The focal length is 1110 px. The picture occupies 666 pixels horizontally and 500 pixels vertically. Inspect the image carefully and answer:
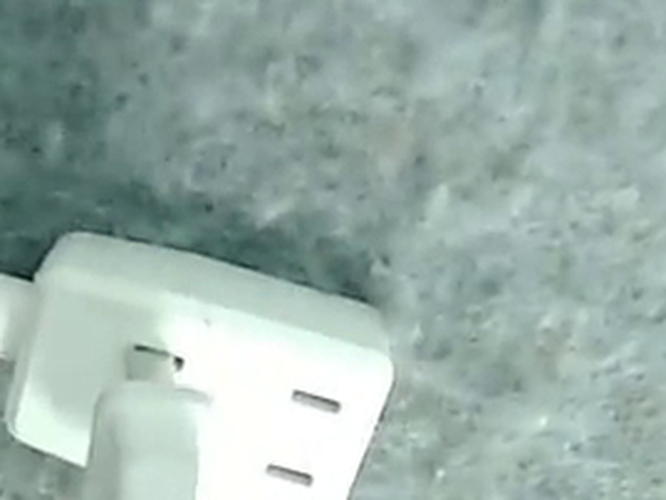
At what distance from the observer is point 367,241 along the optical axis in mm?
147

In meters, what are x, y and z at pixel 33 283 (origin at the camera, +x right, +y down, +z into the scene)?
(-0.039, 0.004, 0.143)

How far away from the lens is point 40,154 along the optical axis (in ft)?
0.453

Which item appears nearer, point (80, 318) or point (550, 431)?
point (80, 318)

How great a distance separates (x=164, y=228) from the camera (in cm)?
14.4

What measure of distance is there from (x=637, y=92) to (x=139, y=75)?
0.059 m

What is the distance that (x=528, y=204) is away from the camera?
14.6 cm

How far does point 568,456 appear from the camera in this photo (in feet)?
0.539

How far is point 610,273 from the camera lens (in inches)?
5.94

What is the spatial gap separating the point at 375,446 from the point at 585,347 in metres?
0.033

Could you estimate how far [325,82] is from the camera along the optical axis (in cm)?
13.7

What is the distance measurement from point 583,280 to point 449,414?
1.05 inches

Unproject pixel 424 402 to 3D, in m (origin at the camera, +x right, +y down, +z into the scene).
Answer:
(0.013, 0.022, 0.159)

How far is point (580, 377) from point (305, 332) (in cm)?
4.1

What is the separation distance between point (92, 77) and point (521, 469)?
0.272 ft

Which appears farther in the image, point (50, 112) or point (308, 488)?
point (308, 488)

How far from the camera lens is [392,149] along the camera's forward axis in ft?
0.463

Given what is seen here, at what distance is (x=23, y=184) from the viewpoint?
0.458 feet

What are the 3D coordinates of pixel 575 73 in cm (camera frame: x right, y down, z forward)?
(2.8, -2.1, 13.8)
